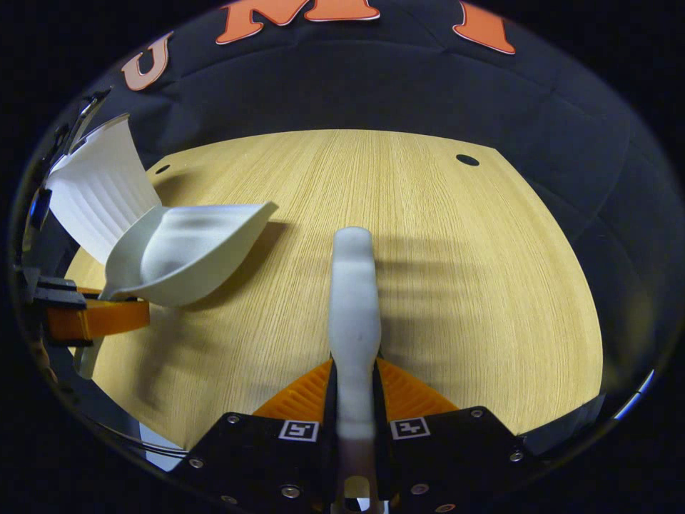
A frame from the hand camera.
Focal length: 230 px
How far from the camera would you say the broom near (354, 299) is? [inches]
5.7

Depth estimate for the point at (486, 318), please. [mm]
177

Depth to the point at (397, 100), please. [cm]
34.1

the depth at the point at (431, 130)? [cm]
39.6

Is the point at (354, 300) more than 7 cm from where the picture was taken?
yes

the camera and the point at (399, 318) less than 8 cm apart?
no

